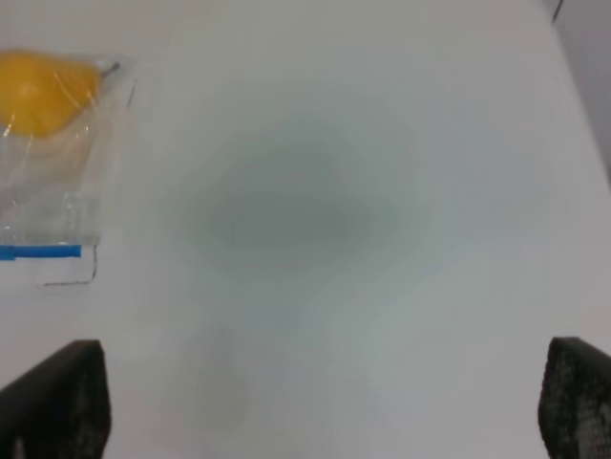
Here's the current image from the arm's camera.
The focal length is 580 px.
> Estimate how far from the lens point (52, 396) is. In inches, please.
3.8 inches.
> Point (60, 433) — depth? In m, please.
0.099 meters.
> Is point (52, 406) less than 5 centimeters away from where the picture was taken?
No.
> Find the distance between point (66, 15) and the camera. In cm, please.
56.9 centimeters.
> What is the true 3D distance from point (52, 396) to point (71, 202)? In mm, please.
391 millimeters.
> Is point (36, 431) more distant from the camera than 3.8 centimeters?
Yes.
